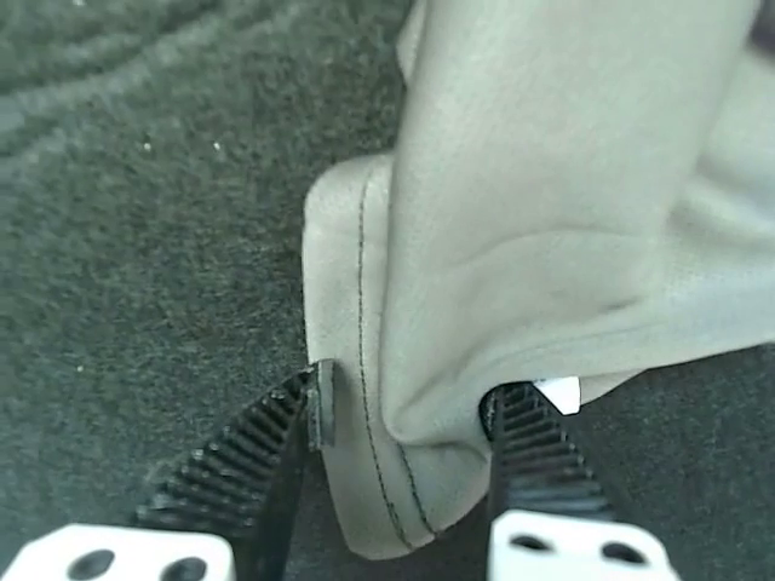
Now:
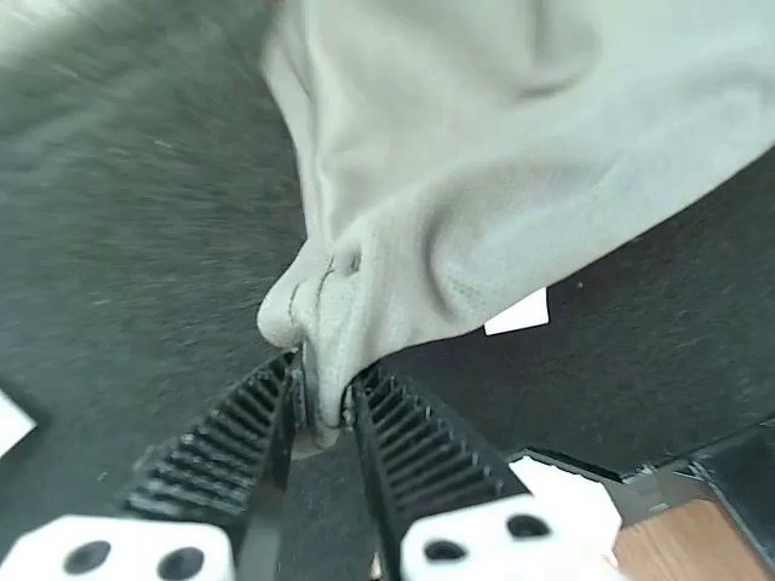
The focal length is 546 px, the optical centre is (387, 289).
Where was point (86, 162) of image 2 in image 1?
[93, 153]
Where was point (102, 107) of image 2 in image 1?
[130, 73]
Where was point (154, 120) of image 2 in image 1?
[205, 103]
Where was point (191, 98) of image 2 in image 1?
[267, 77]
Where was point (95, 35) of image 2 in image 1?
out of view
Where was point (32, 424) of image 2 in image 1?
out of view
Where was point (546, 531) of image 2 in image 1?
on the gripper
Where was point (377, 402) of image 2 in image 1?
on the gripper
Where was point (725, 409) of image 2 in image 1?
out of view
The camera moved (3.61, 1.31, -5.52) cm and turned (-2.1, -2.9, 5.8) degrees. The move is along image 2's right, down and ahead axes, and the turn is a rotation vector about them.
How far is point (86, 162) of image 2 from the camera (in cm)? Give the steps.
In image 1: (93, 153)
Lens distortion: small
Corrected for the turn = (93, 153) rotated by (2.1, 2.9, -5.8) degrees = (112, 164)
Disparity in x = 112 - 86 = 26 px
Pixels from centre = 112 - 387 = -275 px
Depth = (focal length · move right - pixels from centre · move ahead) / disparity = (546 · 3.61 - (-275) · (-5.52)) / 26 = (1971.06 - 1518) / 26 = 453.06 / 26 = 17.4 cm
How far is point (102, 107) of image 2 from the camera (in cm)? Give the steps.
In image 1: (130, 73)
Lens distortion: small
Corrected for the turn = (130, 73) rotated by (2.1, 2.9, -5.8) degrees = (138, 81)
Disparity in x = 138 - 102 = 36 px
Pixels from centre = 138 - 387 = -249 px
Depth = (focal length · move right - pixels from centre · move ahead) / disparity = (546 · 3.61 - (-249) · (-5.52)) / 36 = (1971.06 - 1374.48) / 36 = 596.58 / 36 = 16.6 cm
